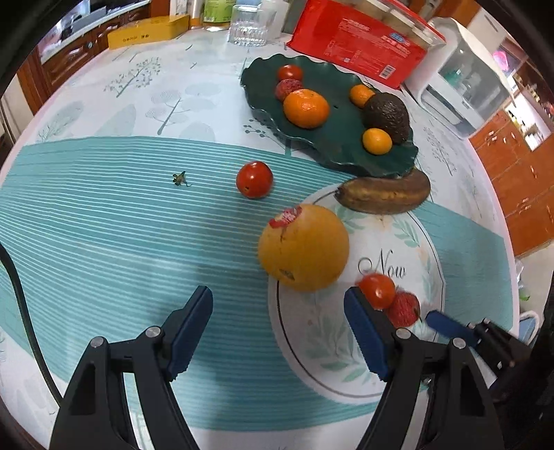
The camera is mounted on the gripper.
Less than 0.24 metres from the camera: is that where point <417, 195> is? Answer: yes
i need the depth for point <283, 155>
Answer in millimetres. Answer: 188 millimetres
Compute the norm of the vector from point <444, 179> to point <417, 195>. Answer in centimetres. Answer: 18.2 centimetres
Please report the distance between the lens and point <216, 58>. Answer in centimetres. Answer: 24.1 centimetres
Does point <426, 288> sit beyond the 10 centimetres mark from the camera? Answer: yes
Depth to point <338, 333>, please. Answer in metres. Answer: 0.141 metres
